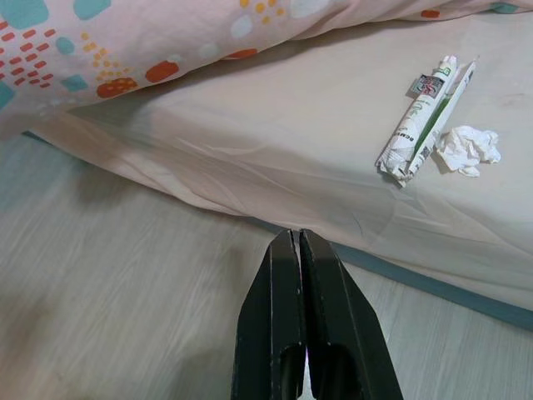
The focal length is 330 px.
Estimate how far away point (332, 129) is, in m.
0.313
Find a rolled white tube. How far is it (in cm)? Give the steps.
Pixel: (425, 117)
Edges: (407, 109), (443, 128)
Span in the image = √((443 − 407)² + (128 − 109)²) = 41 px
True span ≈ 3.5 cm
Distance = focal length × true span ÷ span in the image = 330 × 3.5 ÷ 41 = 28.2 cm
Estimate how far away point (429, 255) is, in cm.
36.1
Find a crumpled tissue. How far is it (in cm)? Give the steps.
Pixel: (468, 149)
Edges: (437, 145), (499, 157)
Span in the image = √((499 − 437)² + (157 − 145)²) = 63 px
True span ≈ 5.1 cm
Distance = focal length × true span ÷ span in the image = 330 × 5.1 ÷ 63 = 26.7 cm
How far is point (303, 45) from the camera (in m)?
0.352
